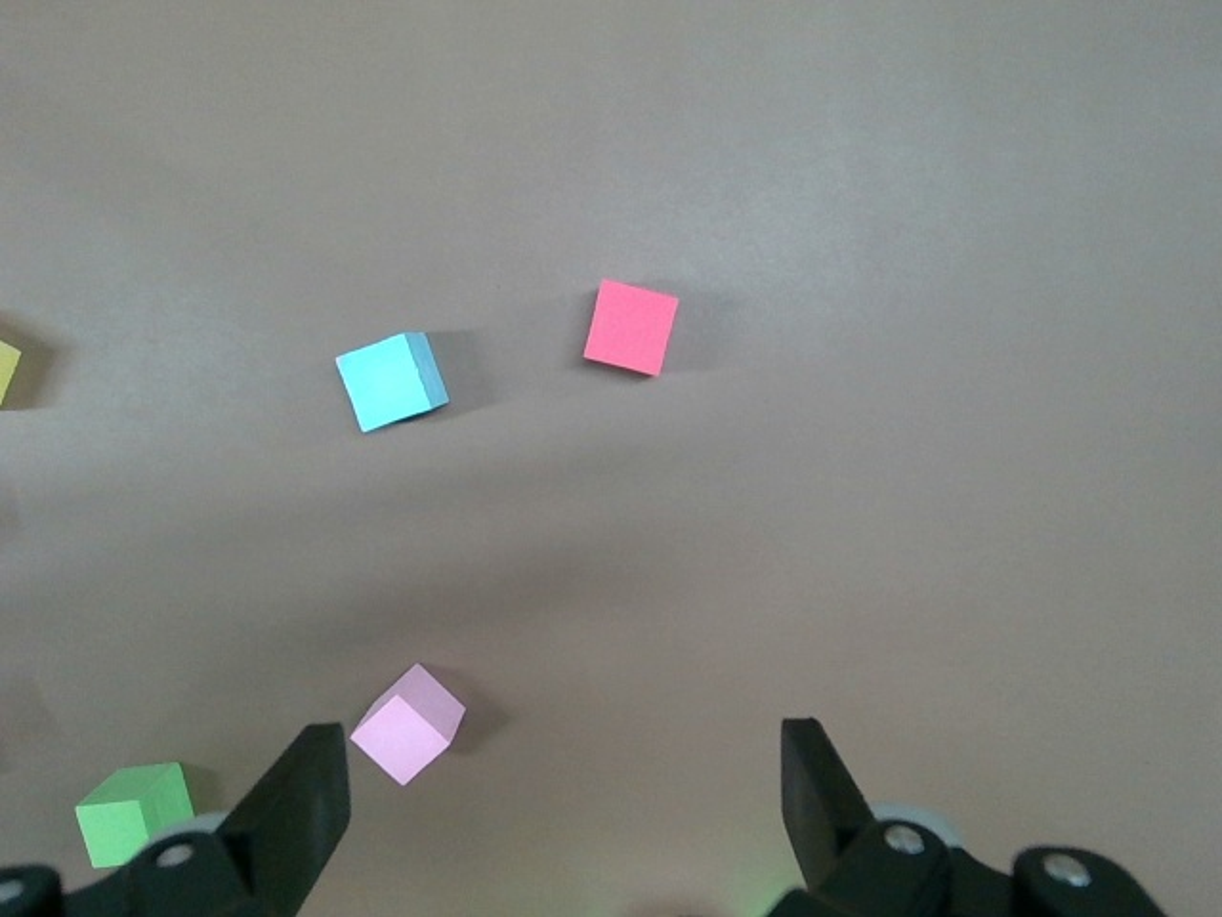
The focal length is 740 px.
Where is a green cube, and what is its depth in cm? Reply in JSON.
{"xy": [138, 801], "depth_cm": 63.1}
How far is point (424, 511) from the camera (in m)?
0.644
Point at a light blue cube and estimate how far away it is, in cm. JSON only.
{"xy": [392, 377], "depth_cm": 56.3}
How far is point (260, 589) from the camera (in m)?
0.661
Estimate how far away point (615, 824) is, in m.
0.689
